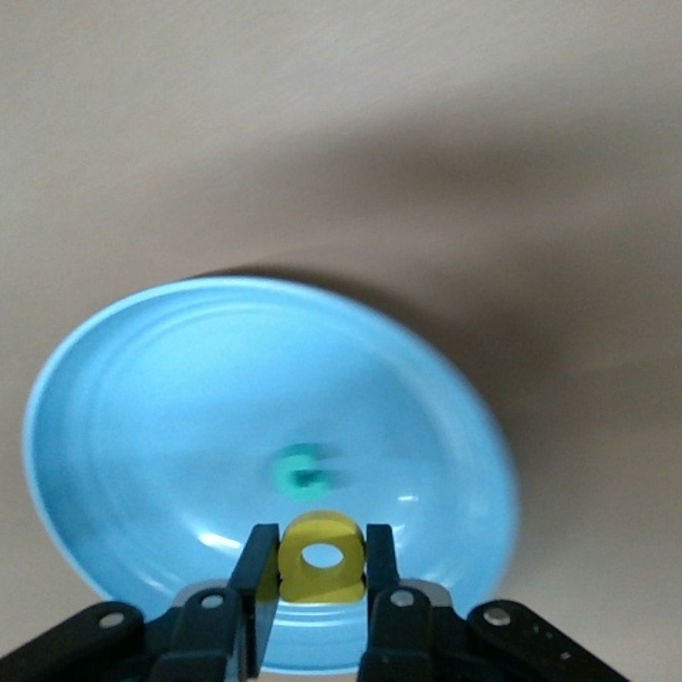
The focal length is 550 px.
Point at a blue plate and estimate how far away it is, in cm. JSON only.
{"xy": [169, 408], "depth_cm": 22.8}
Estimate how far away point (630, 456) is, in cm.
21.9
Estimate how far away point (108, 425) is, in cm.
23.1
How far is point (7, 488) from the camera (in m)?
0.266
